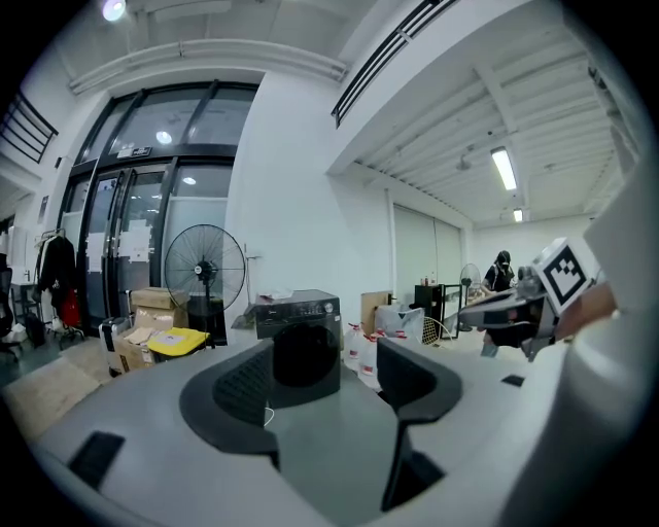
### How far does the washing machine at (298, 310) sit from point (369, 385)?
Roughly 1.07 metres

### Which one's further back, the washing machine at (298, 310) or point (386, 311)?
Point (386, 311)

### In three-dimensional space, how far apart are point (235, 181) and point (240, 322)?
Roughly 1.57 metres

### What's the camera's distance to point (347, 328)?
Roughly 2.05 metres

